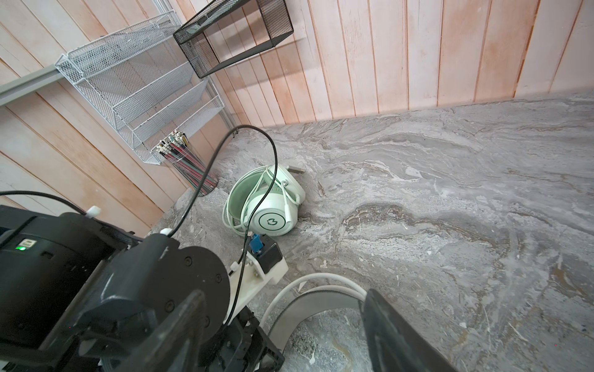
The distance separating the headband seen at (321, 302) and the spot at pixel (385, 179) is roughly 26.0cm.
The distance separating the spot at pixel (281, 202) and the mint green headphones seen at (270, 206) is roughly 2.3cm.
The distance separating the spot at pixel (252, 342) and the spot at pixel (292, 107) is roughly 69.4cm.
